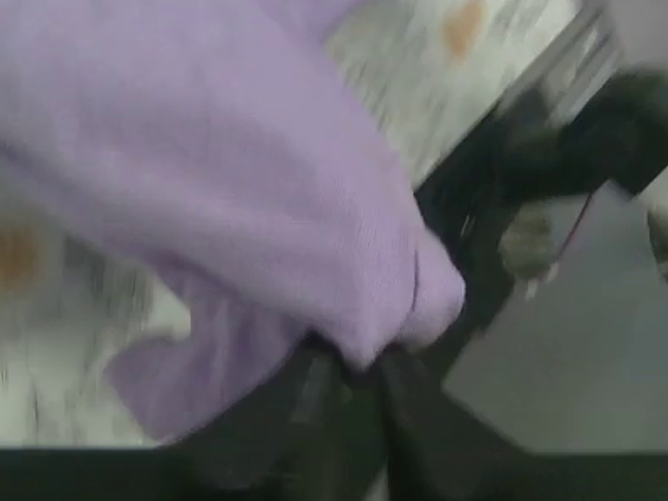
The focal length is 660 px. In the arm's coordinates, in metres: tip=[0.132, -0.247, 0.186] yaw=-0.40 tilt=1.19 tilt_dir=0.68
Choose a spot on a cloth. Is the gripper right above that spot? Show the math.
Cloth: pixel (112, 14)
Going straight down, the gripper lands at: (36, 322)
Offset right in the image ≈ -0.029 m (measured in the arm's xy plane; from this camera angle, the point appears right of the landing spot)
Offset up in the image ≈ 0.083 m
Image right, in the arm's axes = (cos(yaw), sin(yaw)) = (cos(-0.40), sin(-0.40)) = (0.921, -0.389)
Image up, in the arm's axes = (-sin(yaw), cos(yaw)) = (0.389, 0.921)
Move = offset right · image right + offset up · image up = -0.029 · (0.921, -0.389) + 0.083 · (0.389, 0.921) = (0.006, 0.088) m
Goal = tip + move = (0.132, -0.247) + (0.006, 0.088) = (0.138, -0.159) m
Length of the move = √(0.006² + 0.088²) = 0.088 m
Lined up (within 0.02 m)? 0.088 ≥ 0.02, so no
